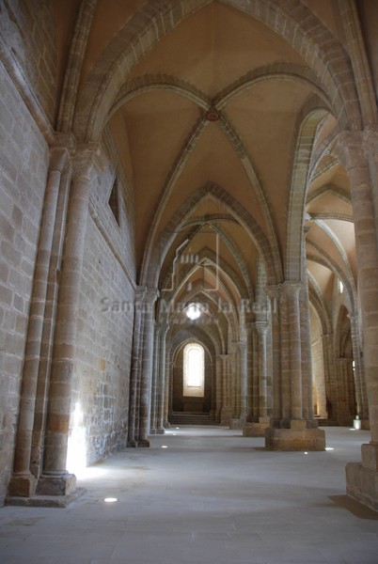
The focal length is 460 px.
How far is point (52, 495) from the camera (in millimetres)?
5367

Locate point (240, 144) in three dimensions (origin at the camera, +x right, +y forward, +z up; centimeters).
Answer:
(137, 1245, 369)

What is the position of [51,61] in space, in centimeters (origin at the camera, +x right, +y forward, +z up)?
(-197, 664, 316)

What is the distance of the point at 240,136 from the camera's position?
12.3 m

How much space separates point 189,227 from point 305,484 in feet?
42.3

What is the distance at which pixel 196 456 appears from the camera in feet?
34.6

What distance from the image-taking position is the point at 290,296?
42.8ft

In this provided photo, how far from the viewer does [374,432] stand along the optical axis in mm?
5414

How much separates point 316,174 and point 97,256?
26.8ft

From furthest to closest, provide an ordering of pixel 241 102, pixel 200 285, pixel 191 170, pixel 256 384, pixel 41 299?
1. pixel 200 285
2. pixel 256 384
3. pixel 191 170
4. pixel 241 102
5. pixel 41 299

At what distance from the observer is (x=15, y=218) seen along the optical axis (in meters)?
5.39

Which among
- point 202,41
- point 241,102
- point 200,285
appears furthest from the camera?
point 200,285

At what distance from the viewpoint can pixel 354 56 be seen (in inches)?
263

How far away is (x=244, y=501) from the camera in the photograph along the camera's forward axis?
550 cm

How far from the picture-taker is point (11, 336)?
5.31 m

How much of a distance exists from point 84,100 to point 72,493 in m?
5.53

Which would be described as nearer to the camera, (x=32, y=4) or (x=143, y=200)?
(x=32, y=4)

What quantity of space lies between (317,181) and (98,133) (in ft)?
35.5

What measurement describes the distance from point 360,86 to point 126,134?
6.88 meters

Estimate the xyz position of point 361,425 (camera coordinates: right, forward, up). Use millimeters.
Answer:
(8446, 22719, -7019)

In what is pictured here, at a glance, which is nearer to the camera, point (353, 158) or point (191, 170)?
point (353, 158)

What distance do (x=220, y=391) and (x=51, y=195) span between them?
85.9 ft
